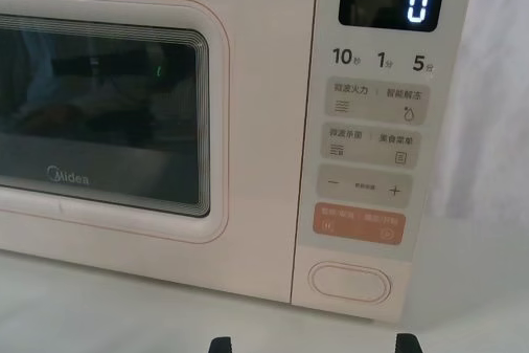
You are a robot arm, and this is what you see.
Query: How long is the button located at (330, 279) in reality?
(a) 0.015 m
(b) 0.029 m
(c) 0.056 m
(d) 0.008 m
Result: c
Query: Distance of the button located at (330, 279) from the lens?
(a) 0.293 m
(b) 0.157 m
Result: a
